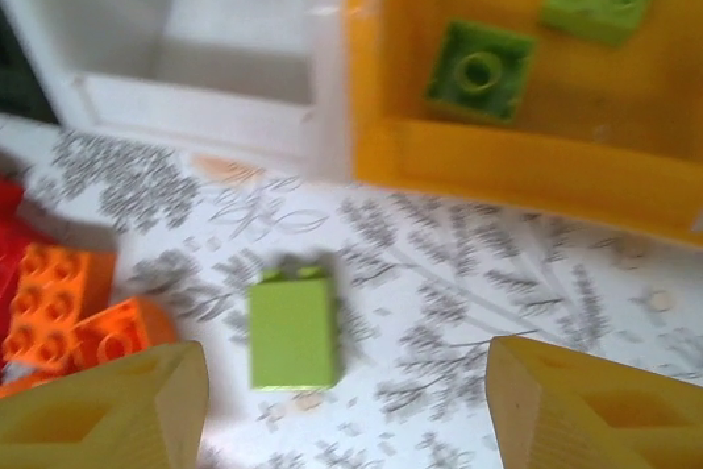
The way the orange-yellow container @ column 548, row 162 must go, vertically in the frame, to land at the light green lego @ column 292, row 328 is down.
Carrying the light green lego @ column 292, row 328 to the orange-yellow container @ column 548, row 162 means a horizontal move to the right in the frame.
